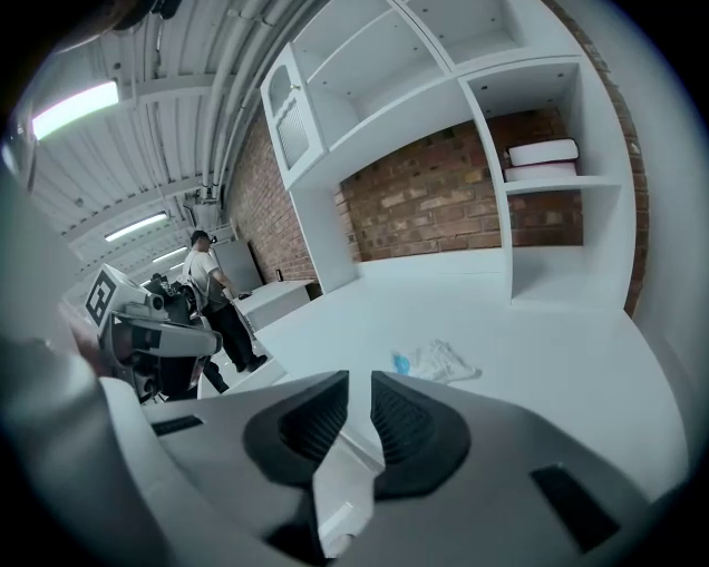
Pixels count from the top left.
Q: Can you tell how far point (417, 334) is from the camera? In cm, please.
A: Looks like 32.5 cm.
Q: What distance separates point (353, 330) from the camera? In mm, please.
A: Roughly 419 mm.
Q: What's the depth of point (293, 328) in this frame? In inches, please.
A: 21.2 in, roughly.
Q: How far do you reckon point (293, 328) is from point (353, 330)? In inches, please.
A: approx 9.3 in
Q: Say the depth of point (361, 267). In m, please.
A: 0.904 m from the camera.
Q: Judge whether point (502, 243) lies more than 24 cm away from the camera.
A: Yes.
